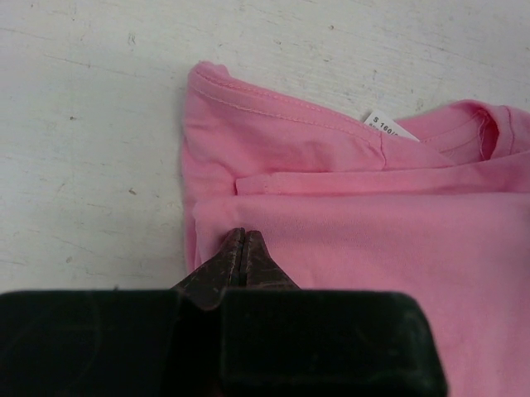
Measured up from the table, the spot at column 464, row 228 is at 2.4 cm.
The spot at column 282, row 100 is 2.3 cm above the table.
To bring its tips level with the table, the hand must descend 1.9 cm.
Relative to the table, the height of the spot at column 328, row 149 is 1.7 cm.
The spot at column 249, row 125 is 2.0 cm above the table.
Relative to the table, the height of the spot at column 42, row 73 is 0.0 cm.
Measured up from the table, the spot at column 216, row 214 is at 2.0 cm.
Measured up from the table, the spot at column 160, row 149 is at 0.0 cm.
